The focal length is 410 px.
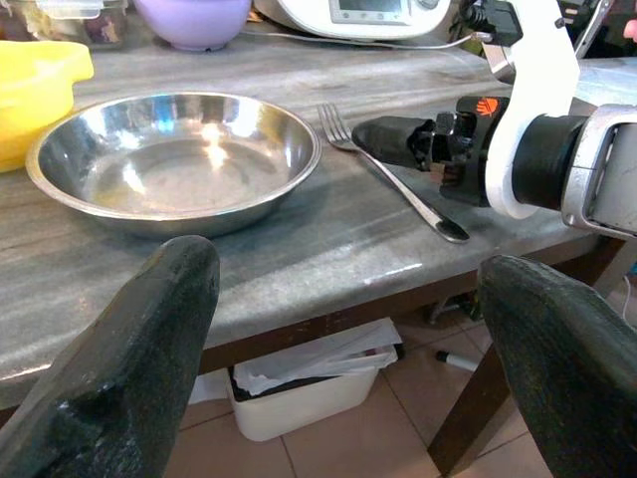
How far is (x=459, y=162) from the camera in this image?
0.216 m

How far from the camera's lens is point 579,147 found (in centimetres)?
17.3

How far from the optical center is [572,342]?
0.067m

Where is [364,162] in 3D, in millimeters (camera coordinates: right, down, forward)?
(33, -55, 301)

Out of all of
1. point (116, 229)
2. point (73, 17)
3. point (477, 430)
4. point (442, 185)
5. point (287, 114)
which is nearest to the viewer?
point (116, 229)

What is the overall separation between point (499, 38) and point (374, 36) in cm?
41.6

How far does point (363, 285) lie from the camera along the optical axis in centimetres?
20.9

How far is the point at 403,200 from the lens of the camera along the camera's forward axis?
266 mm

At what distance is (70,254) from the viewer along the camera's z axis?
0.206 m

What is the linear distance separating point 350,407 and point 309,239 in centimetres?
78.9

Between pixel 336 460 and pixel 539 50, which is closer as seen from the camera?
pixel 539 50

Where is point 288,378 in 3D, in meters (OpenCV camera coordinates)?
(-0.055, 0.241, 0.691)

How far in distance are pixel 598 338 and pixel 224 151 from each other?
0.257 meters

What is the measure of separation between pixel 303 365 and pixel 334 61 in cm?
48.5

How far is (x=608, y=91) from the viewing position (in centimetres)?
50.3

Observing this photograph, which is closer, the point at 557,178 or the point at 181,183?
the point at 557,178

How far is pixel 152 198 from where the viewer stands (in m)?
0.245

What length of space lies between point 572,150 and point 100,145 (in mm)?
264

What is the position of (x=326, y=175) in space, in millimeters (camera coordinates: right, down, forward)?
(4, -42, 281)

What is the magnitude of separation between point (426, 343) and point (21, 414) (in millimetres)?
1097

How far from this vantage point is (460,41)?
0.615 m

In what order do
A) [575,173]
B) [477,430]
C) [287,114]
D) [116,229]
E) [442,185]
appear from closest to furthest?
[575,173], [116,229], [442,185], [287,114], [477,430]

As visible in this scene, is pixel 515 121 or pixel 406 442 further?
pixel 406 442
